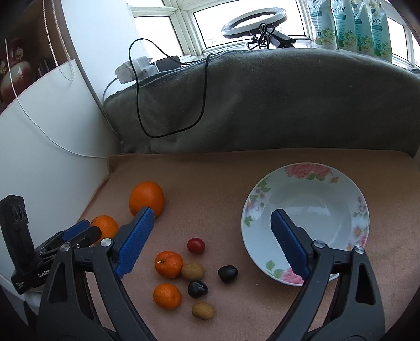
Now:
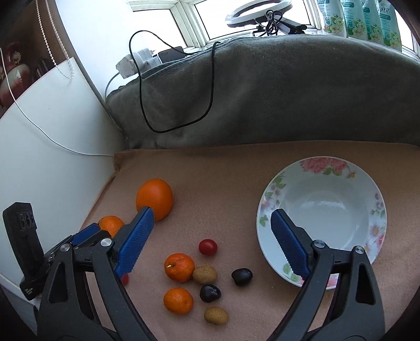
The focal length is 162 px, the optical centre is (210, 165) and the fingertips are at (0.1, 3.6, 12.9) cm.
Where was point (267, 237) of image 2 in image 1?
[251, 237]
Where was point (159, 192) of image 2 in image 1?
[152, 194]
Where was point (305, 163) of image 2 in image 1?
[290, 169]
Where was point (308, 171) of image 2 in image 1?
[292, 176]
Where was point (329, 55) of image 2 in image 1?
[314, 67]
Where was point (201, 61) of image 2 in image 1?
[195, 71]
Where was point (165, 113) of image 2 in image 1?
[159, 119]
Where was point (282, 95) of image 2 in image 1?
[269, 105]
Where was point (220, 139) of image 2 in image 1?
[210, 146]
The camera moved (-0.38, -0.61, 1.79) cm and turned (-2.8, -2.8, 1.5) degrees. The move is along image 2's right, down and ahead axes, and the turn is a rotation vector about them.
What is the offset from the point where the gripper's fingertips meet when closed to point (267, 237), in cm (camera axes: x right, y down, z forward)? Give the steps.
Match in image 1: (251, 237)
Lens distortion: too large to triangulate
Depth: about 16.2 cm
Right of the camera: about 6.4 cm
Down from the camera: about 8.2 cm
Offset = (right, down, depth) - fingertips = (6.4, 8.2, 16.2) - (0.1, 3.6, 12.9) = (6.3, 4.6, 3.3) cm
Between the fingers? no
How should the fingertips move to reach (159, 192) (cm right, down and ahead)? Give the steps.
Match in image 1: (152, 194)
Lens distortion: small
With the camera's turn undone = (152, 194) rotated by (2.8, 2.8, -1.5) degrees = (162, 187)
Parallax in y = 187 - 192 = -5 px, too small to triangulate
Depth: about 25.4 cm
Right of the camera: about -8.3 cm
Down from the camera: about 4.5 cm
Offset = (right, down, depth) - fingertips = (-8.3, 4.5, 25.4) - (0.1, 3.6, 12.9) = (-8.4, 0.9, 12.5) cm
Between the fingers? no
